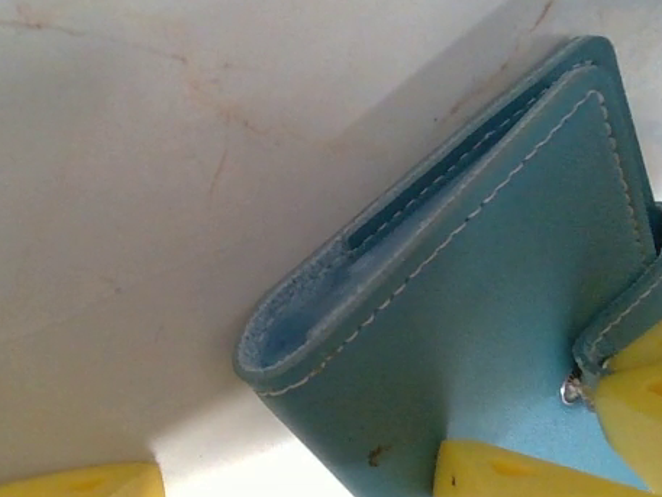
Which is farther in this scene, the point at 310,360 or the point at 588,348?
the point at 588,348

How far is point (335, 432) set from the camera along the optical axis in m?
0.080

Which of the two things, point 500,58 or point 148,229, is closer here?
point 148,229

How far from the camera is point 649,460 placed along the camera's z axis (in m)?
0.092

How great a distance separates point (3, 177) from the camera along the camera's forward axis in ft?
0.207

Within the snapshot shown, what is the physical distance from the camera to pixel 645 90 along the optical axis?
0.385 feet

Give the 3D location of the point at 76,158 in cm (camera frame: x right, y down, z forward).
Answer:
(-3.1, -1.1, 6.7)

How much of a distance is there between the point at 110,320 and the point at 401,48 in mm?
57

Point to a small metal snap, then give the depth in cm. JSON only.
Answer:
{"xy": [571, 390], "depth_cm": 10.6}

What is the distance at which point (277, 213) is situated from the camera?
0.084 m

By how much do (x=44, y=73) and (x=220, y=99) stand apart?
0.022 metres

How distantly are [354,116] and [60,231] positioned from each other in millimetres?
44

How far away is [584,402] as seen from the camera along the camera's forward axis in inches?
4.24

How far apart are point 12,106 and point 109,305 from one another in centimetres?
2.8

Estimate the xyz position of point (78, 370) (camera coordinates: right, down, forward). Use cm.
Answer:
(-3.5, 1.7, 7.5)

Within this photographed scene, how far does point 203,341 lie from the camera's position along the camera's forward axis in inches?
3.31

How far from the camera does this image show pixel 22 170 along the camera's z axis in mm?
64
